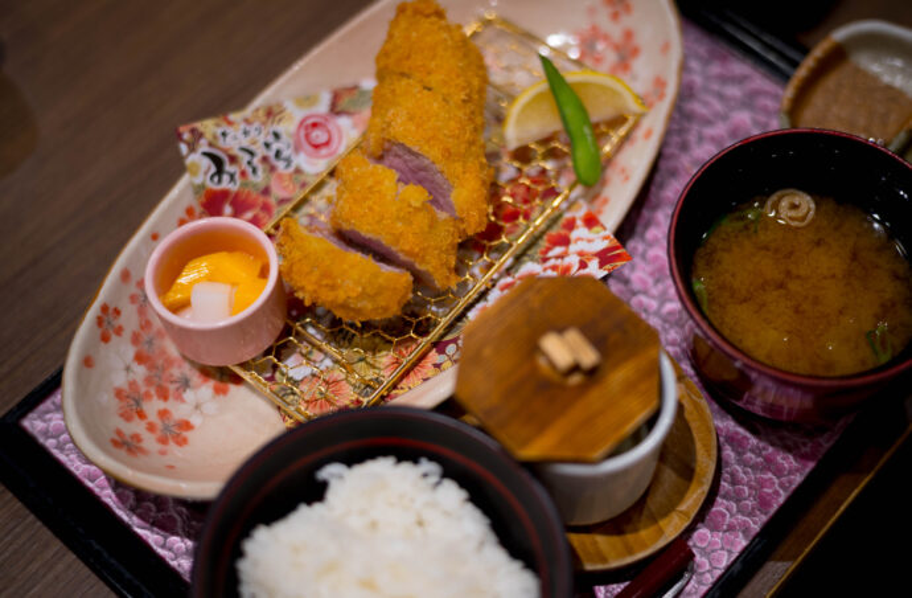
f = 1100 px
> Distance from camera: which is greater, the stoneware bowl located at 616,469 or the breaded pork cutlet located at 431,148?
The breaded pork cutlet.
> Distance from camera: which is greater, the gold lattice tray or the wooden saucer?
The gold lattice tray.
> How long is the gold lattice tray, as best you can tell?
20.4 cm.
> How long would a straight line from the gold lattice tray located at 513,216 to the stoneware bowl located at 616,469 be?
16.9 cm.
